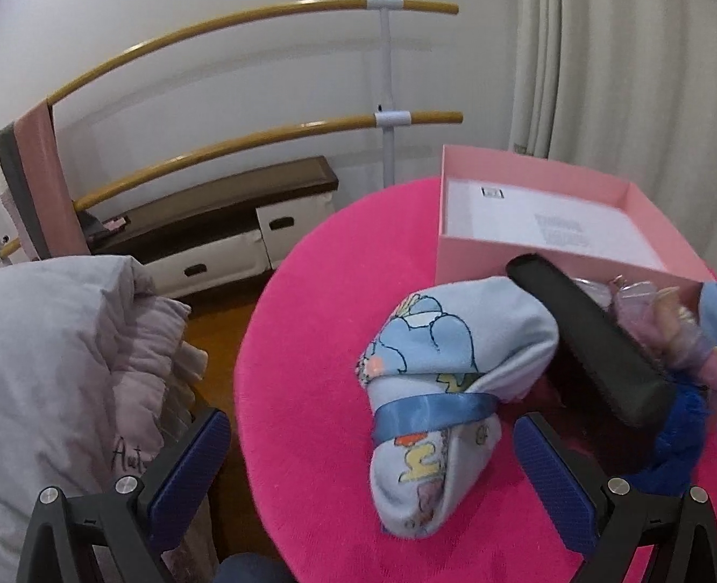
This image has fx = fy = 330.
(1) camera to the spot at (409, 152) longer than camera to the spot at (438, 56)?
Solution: yes
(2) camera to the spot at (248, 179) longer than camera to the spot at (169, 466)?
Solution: yes
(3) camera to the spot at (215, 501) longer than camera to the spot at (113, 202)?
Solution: no
